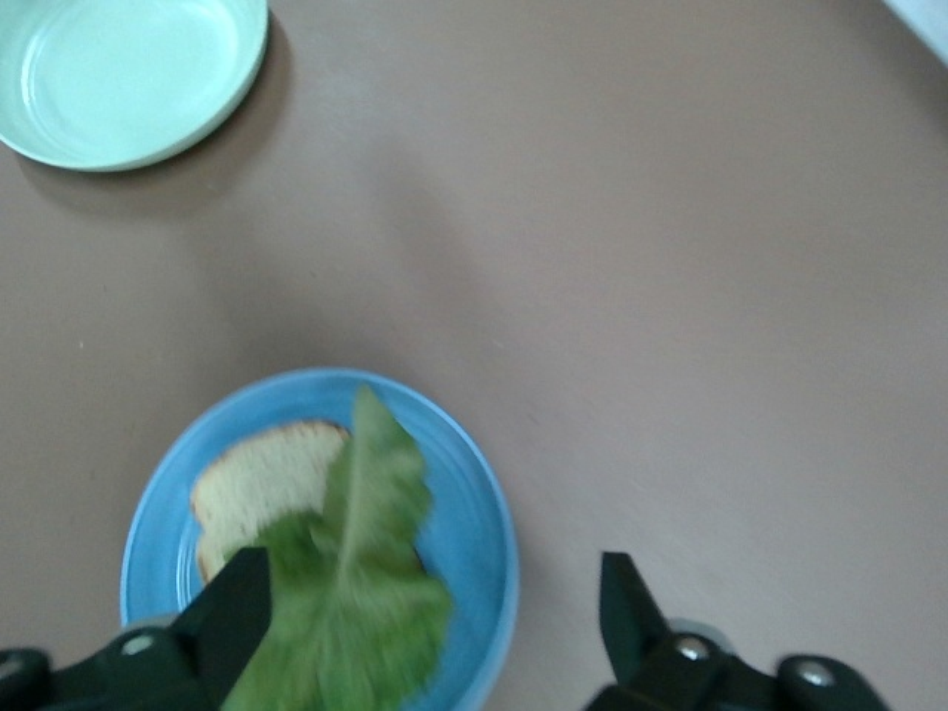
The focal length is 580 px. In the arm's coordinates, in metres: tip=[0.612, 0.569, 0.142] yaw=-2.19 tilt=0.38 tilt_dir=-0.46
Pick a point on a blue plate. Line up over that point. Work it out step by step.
Blue plate: at (465, 544)
Where the gripper would land: (471, 543)
Offset right in the image: about -0.003 m
Offset up in the image: about -0.001 m
Image right, in the arm's axes = (cos(yaw), sin(yaw)) = (cos(-2.19), sin(-2.19)) = (-0.580, -0.814)
Image up, in the arm's axes = (-sin(yaw), cos(yaw)) = (0.814, -0.580)
Move = offset right * image right + offset up * image up = -0.003 * (-0.580, -0.814) + (-0.001) * (0.814, -0.580) = (0.001, 0.003) m
Target = tip + move = (0.612, 0.569) + (0.001, 0.003) = (0.613, 0.572) m
Length of the move = sqrt(0.001^2 + 0.003^2) = 0.003 m
Lined up before the move (within 0.02 m)? 0.003 < 0.02, so yes
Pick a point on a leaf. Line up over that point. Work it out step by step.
Leaf: at (353, 640)
Where the gripper would land: (471, 543)
Offset right in the image: about -0.054 m
Offset up in the image: about -0.042 m
Image right, in the arm's axes = (cos(yaw), sin(yaw)) = (cos(-2.19), sin(-2.19)) = (-0.580, -0.814)
Image up, in the arm's axes = (-sin(yaw), cos(yaw)) = (0.814, -0.580)
Move = offset right * image right + offset up * image up = -0.054 * (-0.580, -0.814) + (-0.042) * (0.814, -0.580) = (-0.003, 0.068) m
Target = tip + move = (0.612, 0.569) + (-0.003, 0.068) = (0.609, 0.637) m
Length of the move = sqrt((-0.003)^2 + 0.068^2) = 0.068 m
Lined up before the move (within 0.02 m)? 0.068 >= 0.02, so no
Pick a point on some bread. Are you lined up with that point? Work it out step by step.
Bread: at (268, 477)
Where the gripper would land: (471, 543)
Offset right in the image: about -0.103 m
Offset up in the image: about 0.033 m
Image right, in the arm's axes = (cos(yaw), sin(yaw)) = (cos(-2.19), sin(-2.19)) = (-0.580, -0.814)
Image up, in the arm's axes = (-sin(yaw), cos(yaw)) = (0.814, -0.580)
Move = offset right * image right + offset up * image up = -0.103 * (-0.580, -0.814) + 0.033 * (0.814, -0.580) = (0.087, 0.065) m
Target = tip + move = (0.612, 0.569) + (0.087, 0.065) = (0.699, 0.634) m
Length of the move = sqrt(0.087^2 + 0.065^2) = 0.109 m
Lined up (within 0.02 m)? 0.109 >= 0.02, so no
